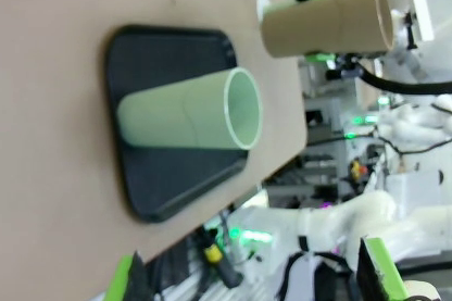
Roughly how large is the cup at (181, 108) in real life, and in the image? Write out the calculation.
True size ≈ 17.2 cm
Opposite edges: (117, 108), (261, 108)
Size in pixels = 261 − 117 = 144 px
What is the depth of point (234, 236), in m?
0.976
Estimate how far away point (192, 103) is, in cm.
40.4
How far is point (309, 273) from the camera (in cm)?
234.1
